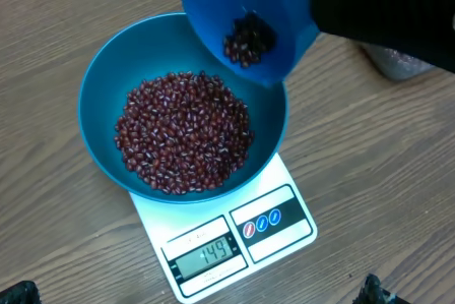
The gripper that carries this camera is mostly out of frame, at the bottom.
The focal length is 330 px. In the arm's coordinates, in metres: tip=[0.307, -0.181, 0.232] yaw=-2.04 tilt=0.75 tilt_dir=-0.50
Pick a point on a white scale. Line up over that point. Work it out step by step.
White scale: at (223, 237)
Spot straight below the gripper: (196, 288)
Offset right in the image ~ 0.027 m
Offset up in the image ~ 0.047 m
Image right, in the arm's axes = (cos(yaw), sin(yaw)) = (cos(-2.04), sin(-2.04)) = (-0.452, -0.892)
Image up, in the arm's axes = (-sin(yaw), cos(yaw)) = (0.892, -0.452)
Move = offset right * image right + offset up * image up = 0.027 * (-0.452, -0.892) + 0.047 * (0.892, -0.452) = (0.030, -0.045) m
Goal = tip + move = (0.307, -0.181) + (0.030, -0.045) = (0.337, -0.226) m
Distance to move = sqrt(0.030**2 + (-0.045)**2) = 0.054 m
Lined up before the move (within 0.02 m)? 0.054 >= 0.02, so no
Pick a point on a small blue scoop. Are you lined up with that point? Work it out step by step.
Small blue scoop: at (212, 14)
Spot straight below the gripper: (196, 288)
Offset right in the image ~ 0.007 m
Offset up in the image ~ 0.167 m
Image right, in the arm's axes = (cos(yaw), sin(yaw)) = (cos(-2.04), sin(-2.04)) = (-0.452, -0.892)
Image up, in the arm's axes = (-sin(yaw), cos(yaw)) = (0.892, -0.452)
Move = offset right * image right + offset up * image up = 0.007 * (-0.452, -0.892) + 0.167 * (0.892, -0.452) = (0.146, -0.082) m
Goal = tip + move = (0.307, -0.181) + (0.146, -0.082) = (0.453, -0.263) m
Distance to move = sqrt(0.146**2 + (-0.082)**2) = 0.167 m
Lined up (within 0.02 m)? 0.167 >= 0.02, so no
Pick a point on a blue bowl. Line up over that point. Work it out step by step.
Blue bowl: at (155, 47)
Spot straight below the gripper: (196, 288)
Offset right in the image ~ -0.041 m
Offset up in the image ~ 0.215 m
Image right, in the arm's axes = (cos(yaw), sin(yaw)) = (cos(-2.04), sin(-2.04)) = (-0.452, -0.892)
Image up, in the arm's axes = (-sin(yaw), cos(yaw)) = (0.892, -0.452)
Move = offset right * image right + offset up * image up = -0.041 * (-0.452, -0.892) + 0.215 * (0.892, -0.452) = (0.210, -0.061) m
Goal = tip + move = (0.307, -0.181) + (0.210, -0.061) = (0.517, -0.242) m
Distance to move = sqrt(0.210**2 + (-0.061)**2) = 0.219 m
Lined up before the move (within 0.02 m)? 0.219 >= 0.02, so no
